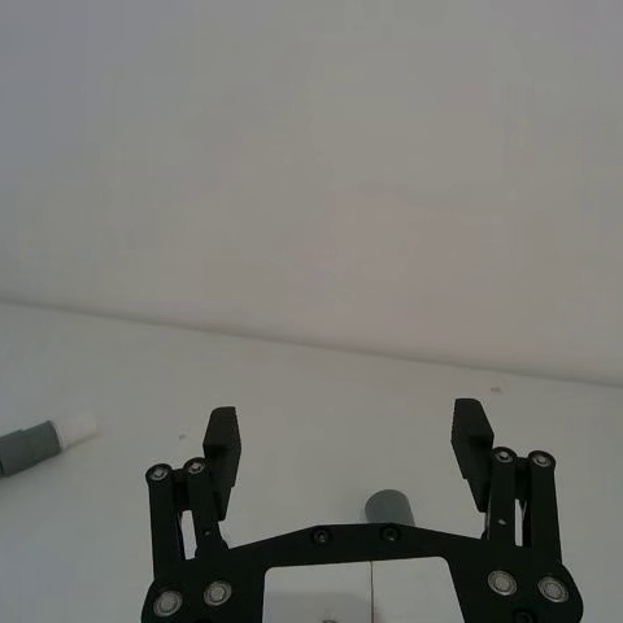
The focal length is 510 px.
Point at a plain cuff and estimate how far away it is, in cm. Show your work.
Position in the image: (390, 508)
Edges: (365, 507), (410, 507)
Size in pixels = 410 - 365 = 45 px
True size ≈ 2.7 cm
Distance = focal length · true size / size in pixels = 510 · 2.7 / 45 = 30.6 cm
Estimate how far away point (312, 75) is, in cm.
40.2
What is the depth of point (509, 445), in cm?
38.7
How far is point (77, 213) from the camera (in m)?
0.50
